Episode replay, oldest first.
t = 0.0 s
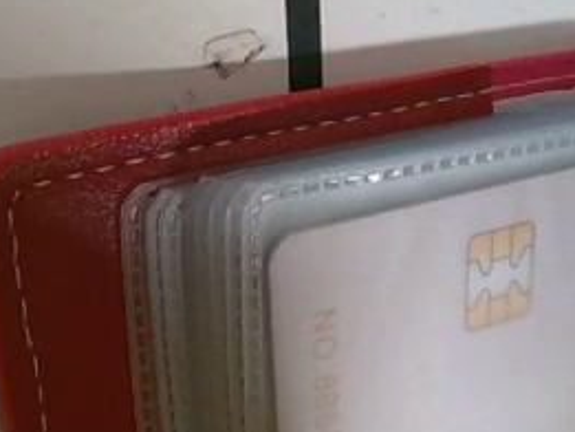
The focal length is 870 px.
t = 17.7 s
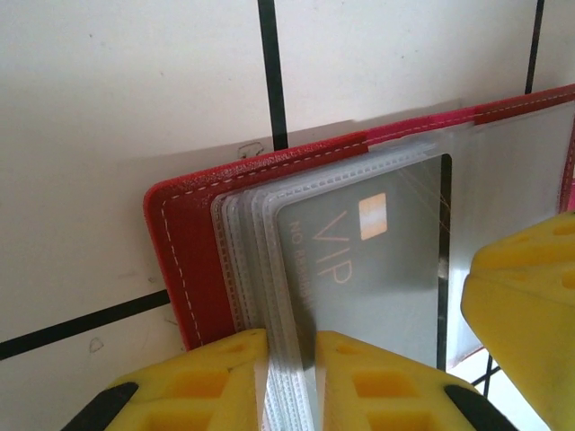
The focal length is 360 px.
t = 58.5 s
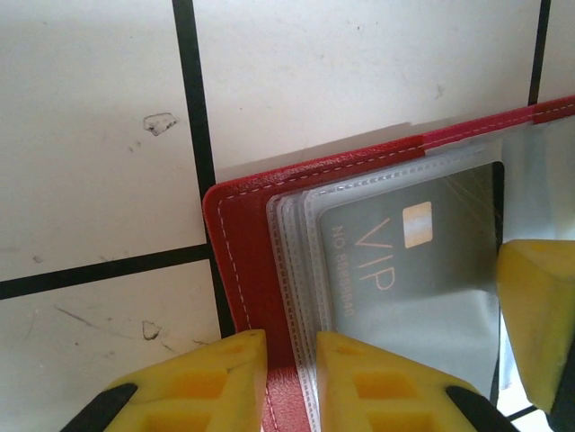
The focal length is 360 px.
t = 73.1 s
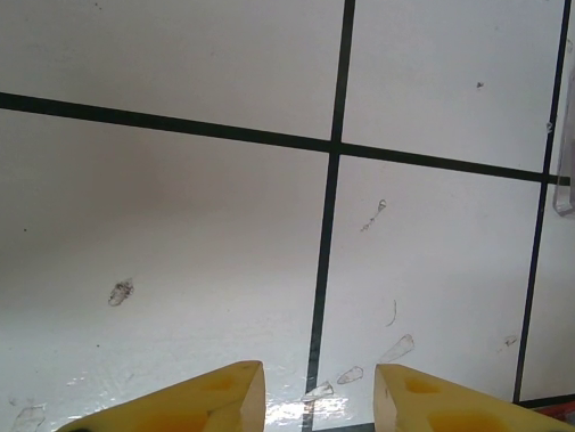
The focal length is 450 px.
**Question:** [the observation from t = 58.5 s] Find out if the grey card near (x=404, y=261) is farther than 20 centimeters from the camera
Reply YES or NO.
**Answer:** NO

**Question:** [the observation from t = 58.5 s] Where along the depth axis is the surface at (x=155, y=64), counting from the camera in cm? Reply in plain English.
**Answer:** Roughly 7 centimeters.

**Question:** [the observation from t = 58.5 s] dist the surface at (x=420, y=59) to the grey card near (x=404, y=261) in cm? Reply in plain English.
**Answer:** approx 5 centimeters

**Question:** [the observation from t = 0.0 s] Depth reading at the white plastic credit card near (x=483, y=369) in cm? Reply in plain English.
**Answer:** Looks like 9 centimeters.

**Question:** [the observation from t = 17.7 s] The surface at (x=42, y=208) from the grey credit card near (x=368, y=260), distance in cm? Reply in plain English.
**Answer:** Roughly 8 centimeters in a straight line.

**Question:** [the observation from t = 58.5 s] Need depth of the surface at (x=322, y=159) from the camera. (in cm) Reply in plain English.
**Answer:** That's 9 centimeters.

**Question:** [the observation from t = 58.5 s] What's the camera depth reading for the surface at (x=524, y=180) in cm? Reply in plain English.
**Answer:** About 10 centimeters.

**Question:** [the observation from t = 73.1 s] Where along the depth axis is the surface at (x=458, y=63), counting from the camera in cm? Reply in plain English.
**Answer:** 16 centimeters.

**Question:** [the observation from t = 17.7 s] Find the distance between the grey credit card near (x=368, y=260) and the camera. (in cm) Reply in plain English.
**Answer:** 10 centimeters, roughly.

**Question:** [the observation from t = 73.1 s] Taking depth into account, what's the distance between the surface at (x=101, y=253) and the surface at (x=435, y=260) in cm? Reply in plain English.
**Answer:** Looks like 12 centimeters.

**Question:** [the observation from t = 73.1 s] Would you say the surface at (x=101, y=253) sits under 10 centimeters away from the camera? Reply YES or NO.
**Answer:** NO

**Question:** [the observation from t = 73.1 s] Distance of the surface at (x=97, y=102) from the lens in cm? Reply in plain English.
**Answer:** Approximately 12 centimeters.

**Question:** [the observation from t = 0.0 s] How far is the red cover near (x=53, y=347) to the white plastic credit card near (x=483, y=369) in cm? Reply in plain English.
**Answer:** Somewhere around 5 centimeters.

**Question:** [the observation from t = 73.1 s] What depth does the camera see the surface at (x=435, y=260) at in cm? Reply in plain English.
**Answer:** About 17 centimeters.

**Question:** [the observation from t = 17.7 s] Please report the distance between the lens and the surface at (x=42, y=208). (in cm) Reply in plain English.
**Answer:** It's about 7 centimeters away.

